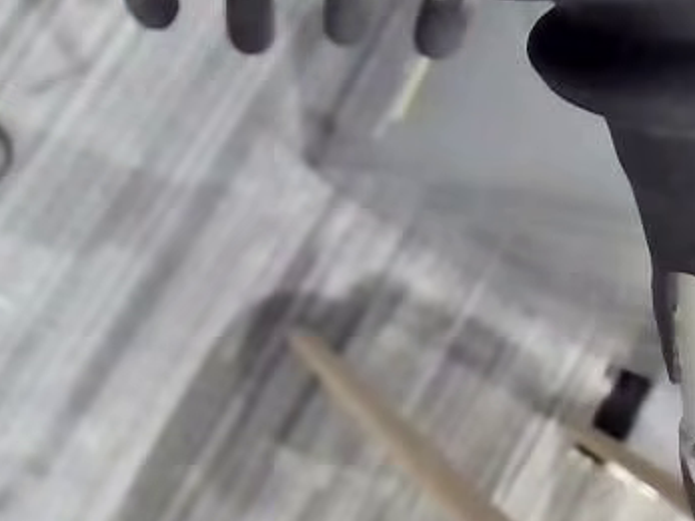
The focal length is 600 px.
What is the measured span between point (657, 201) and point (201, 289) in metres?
0.565

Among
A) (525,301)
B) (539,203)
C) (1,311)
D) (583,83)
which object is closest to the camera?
(583,83)

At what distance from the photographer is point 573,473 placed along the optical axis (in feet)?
2.809

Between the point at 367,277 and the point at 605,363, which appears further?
the point at 605,363

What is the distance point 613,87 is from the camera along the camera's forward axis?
5.9cm

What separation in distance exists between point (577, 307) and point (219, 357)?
0.371m

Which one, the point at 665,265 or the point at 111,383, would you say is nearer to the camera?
the point at 665,265

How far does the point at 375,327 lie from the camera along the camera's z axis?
69.1 cm

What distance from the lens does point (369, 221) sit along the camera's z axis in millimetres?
664

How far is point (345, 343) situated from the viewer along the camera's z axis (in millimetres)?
679

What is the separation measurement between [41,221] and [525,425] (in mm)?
620

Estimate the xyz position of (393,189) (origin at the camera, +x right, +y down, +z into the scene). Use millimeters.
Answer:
(39, -63, 519)

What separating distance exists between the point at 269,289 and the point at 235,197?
104 mm

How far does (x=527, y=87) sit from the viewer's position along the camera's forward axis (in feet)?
1.206

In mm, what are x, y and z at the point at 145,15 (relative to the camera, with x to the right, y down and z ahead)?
(-53, -65, 148)

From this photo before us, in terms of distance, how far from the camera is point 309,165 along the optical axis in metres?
0.623

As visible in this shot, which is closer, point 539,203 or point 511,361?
point 539,203

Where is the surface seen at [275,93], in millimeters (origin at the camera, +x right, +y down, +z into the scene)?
(-73, -171, 594)

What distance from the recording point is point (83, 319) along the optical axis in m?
0.560

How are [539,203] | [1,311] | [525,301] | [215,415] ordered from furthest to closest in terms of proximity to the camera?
[525,301] > [215,415] > [1,311] > [539,203]

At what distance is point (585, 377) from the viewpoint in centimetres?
83.5

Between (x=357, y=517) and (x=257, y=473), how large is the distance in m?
0.139

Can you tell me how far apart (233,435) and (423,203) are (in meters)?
0.323
